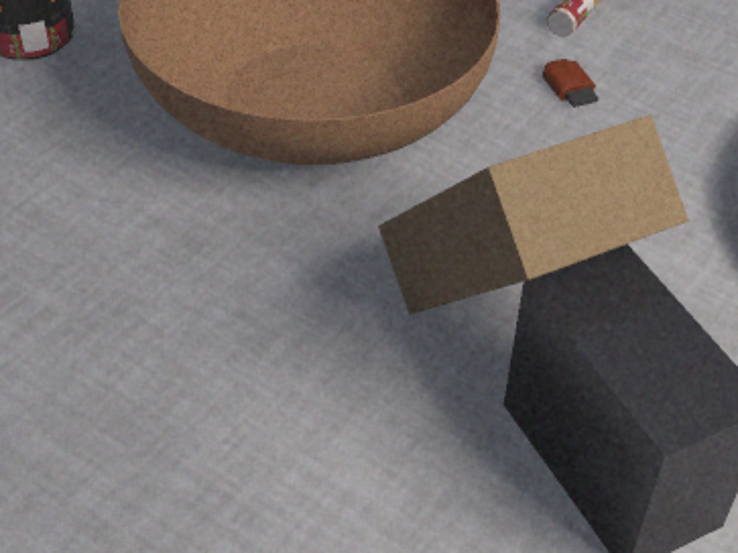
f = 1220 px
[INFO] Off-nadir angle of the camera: 44 degrees
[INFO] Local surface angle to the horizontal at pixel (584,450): 90 degrees
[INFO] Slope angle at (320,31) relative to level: 29 degrees
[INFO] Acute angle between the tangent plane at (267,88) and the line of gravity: 90 degrees
